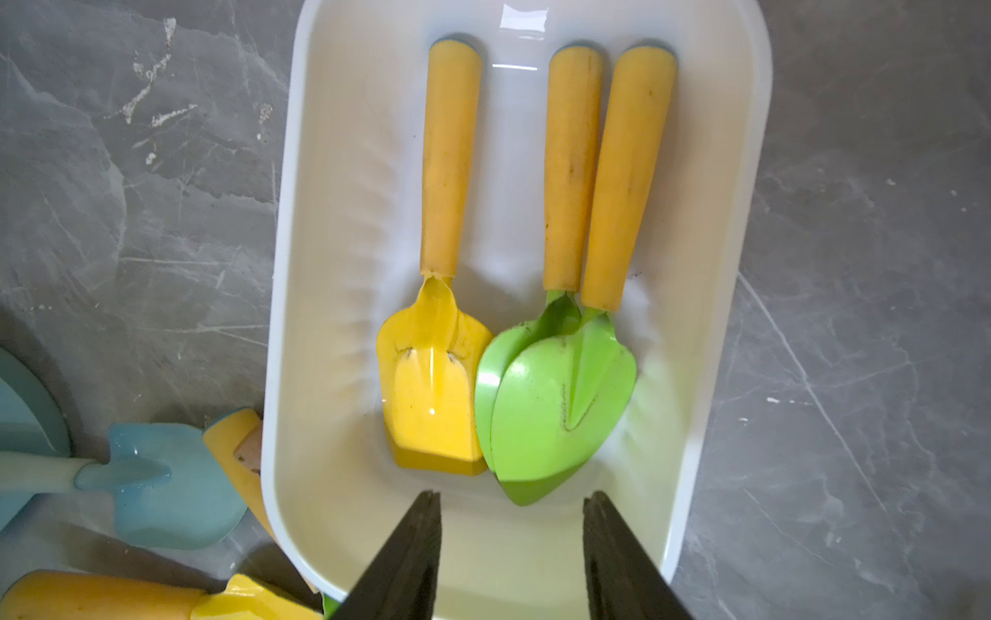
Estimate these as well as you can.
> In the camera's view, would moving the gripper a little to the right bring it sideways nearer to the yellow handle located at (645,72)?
Yes.
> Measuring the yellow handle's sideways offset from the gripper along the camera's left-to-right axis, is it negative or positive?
Positive.
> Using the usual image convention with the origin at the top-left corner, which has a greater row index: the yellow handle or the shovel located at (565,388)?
The shovel.
